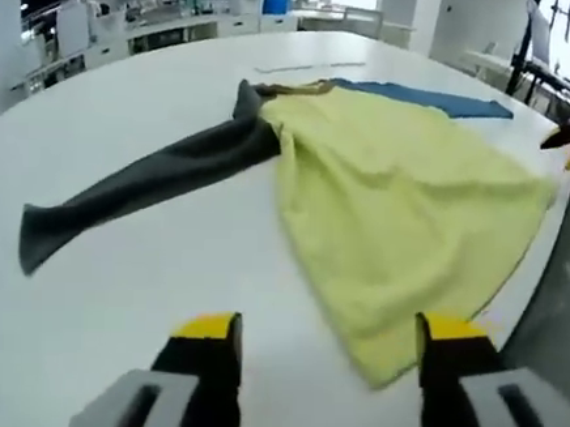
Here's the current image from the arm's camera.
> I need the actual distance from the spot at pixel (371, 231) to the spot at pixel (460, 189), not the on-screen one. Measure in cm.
Best guess: 12.5 centimetres.
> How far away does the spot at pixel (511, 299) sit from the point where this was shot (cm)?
15.5 centimetres from the camera.
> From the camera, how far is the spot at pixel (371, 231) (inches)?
Maybe 8.3 inches.
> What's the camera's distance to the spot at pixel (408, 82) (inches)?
Roughly 21.1 inches.
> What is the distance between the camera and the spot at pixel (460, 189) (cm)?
The spot at pixel (460, 189) sits about 24.5 centimetres away.
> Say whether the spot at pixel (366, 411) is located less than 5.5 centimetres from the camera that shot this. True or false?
false
